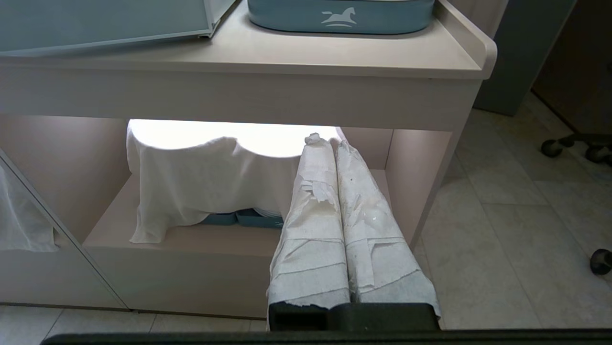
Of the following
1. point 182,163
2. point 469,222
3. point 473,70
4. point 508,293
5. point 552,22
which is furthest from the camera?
point 552,22

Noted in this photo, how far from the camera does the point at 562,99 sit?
6.302 ft

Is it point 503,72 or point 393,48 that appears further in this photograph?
point 503,72

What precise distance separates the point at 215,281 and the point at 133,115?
1.754 feet

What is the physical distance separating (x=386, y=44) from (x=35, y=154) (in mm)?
739

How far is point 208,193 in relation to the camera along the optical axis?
2.480ft

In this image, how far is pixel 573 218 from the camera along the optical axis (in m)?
1.37

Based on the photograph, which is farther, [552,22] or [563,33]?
[563,33]

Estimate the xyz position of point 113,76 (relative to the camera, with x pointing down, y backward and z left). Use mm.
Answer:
(-143, -463, 290)

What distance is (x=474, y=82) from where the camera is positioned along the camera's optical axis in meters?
0.44

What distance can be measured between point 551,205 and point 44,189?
73.21 inches

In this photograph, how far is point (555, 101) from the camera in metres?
1.97

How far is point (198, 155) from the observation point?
71.0 cm

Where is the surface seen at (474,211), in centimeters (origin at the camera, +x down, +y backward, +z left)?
(17.1, -137.4, -74.0)

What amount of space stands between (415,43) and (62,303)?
1.29m

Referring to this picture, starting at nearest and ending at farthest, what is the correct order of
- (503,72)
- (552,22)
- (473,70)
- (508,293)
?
(473,70) → (508,293) → (552,22) → (503,72)

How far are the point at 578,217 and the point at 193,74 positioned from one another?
169.0 centimetres

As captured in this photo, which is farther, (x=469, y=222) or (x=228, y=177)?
(x=469, y=222)

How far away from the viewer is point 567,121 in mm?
1886

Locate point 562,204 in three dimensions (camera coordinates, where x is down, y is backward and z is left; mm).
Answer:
(149, -1419, -1175)

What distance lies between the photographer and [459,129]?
0.50 metres

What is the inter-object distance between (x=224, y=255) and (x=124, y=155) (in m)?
0.47

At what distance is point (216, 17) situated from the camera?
0.52 metres
